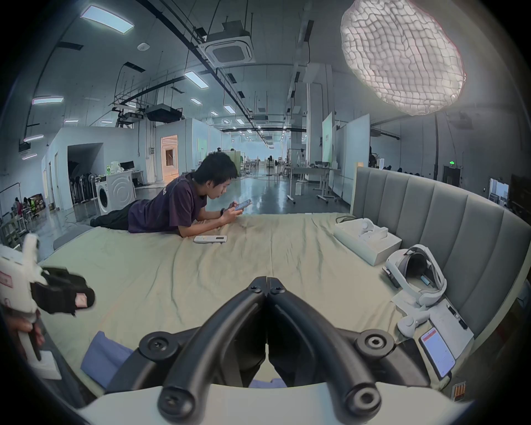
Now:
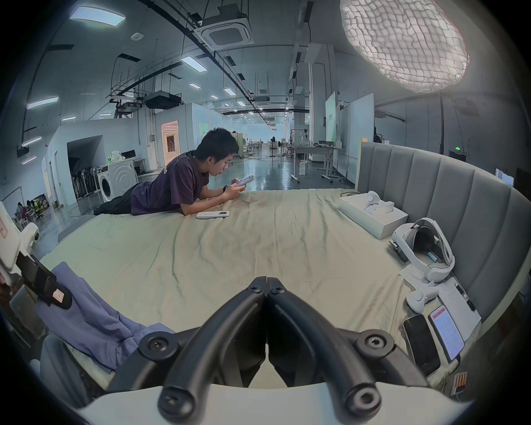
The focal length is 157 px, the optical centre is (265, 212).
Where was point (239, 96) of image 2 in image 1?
[238, 113]
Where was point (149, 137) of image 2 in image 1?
[149, 150]
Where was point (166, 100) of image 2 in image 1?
[168, 114]
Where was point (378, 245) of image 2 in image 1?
[372, 271]
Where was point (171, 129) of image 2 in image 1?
[171, 143]
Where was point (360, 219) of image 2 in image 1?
[354, 246]
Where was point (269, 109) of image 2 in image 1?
[267, 127]
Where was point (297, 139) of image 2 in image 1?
[293, 158]
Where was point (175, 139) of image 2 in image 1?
[174, 153]
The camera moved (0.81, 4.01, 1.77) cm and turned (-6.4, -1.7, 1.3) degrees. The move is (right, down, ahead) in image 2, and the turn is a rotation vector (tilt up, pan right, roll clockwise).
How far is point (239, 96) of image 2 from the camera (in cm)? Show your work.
In image 1: (238, 113)
Lens distortion: too large to triangulate
Depth by eye ≈ 583.2 cm
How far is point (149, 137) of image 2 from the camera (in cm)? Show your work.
In image 1: (149, 150)
Lens distortion: too large to triangulate
Depth by eye ≈ 544.6 cm
